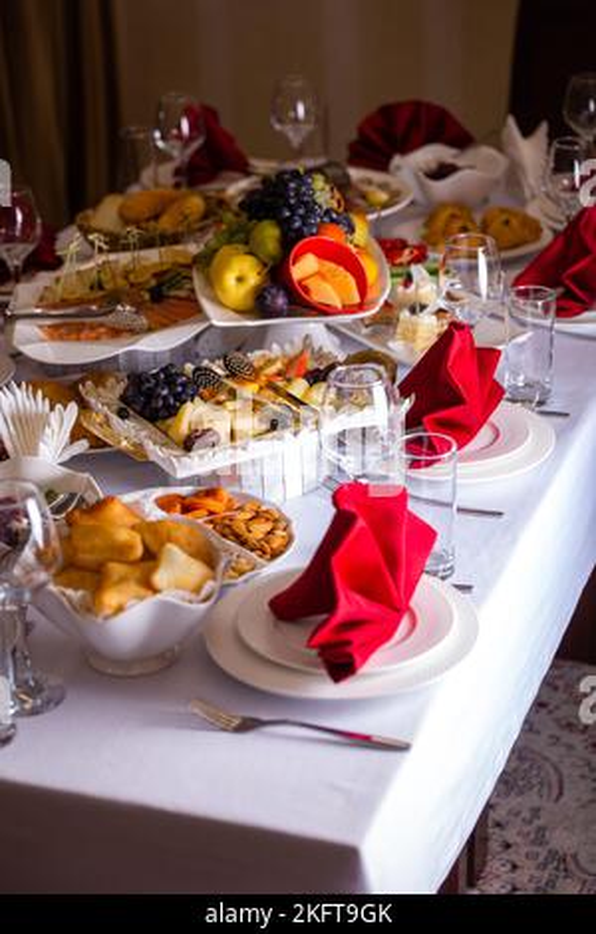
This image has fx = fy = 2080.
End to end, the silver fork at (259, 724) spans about 0.20 m.
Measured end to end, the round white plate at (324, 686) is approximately 0.24 m.
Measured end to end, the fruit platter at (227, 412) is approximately 0.33 m.
